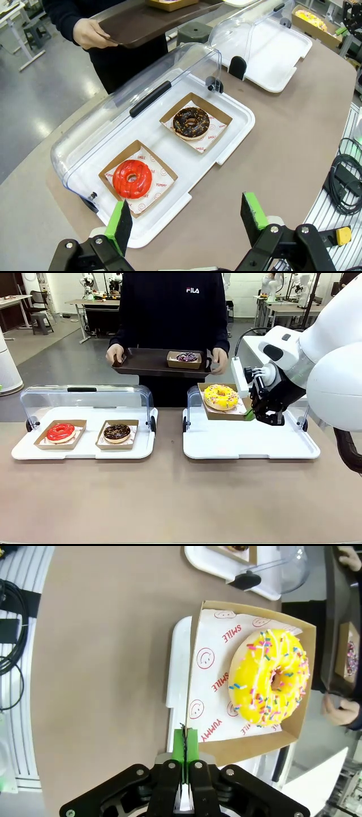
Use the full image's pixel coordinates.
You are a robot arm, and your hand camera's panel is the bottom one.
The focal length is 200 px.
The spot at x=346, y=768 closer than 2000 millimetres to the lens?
No.
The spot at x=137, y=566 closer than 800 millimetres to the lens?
Yes.
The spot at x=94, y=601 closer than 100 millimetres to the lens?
No.
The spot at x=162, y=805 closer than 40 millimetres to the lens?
No.
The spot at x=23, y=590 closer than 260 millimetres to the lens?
No.
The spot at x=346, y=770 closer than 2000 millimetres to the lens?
No.
